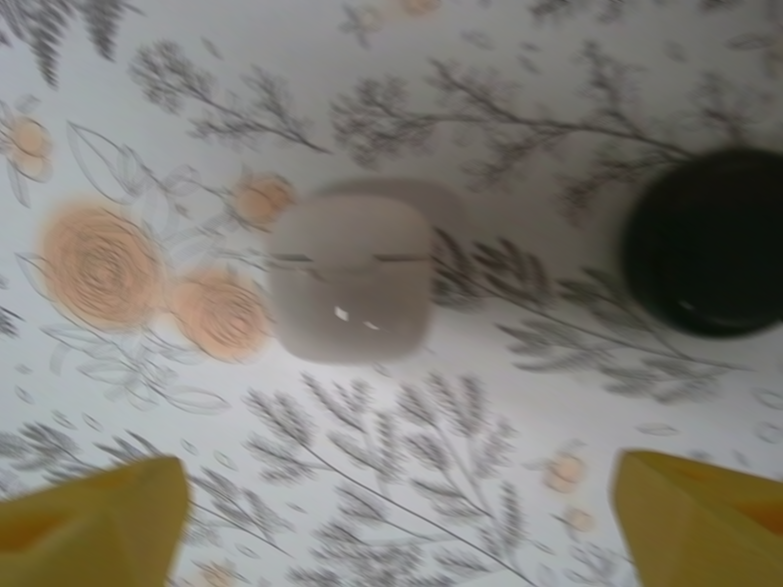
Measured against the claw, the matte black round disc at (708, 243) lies right.
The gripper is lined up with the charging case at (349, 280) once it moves 1.3 centimeters to the left and 2.2 centimeters up.
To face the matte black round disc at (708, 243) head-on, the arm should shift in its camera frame up.
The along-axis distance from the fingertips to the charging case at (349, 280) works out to 4.5 centimeters.
